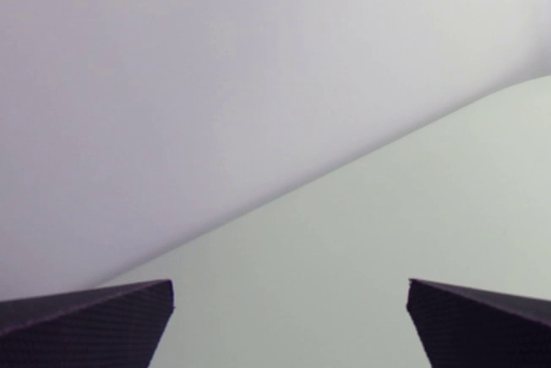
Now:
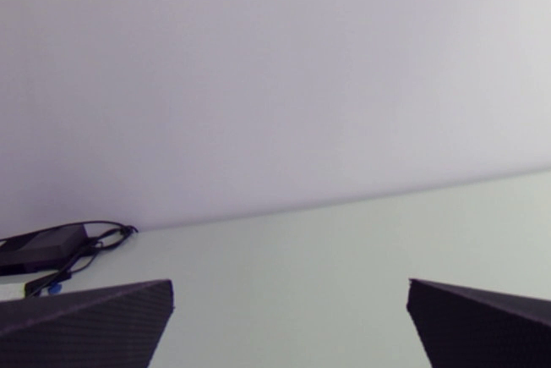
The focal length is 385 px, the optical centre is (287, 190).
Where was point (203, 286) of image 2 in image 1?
hidden
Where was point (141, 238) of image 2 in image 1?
hidden
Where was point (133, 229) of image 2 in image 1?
hidden
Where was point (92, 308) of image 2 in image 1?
on the gripper
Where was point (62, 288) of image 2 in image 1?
out of view
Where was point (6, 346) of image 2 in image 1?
on the gripper
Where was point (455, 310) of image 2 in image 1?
on the gripper
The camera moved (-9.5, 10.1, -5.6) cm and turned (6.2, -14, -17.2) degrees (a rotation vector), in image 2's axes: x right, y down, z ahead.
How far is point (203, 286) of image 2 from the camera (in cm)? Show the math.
In image 1: hidden, so can't triangulate
Estimated depth: about 55.8 cm
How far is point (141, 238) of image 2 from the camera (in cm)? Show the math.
In image 1: hidden, so can't triangulate
Estimated depth: about 79.0 cm
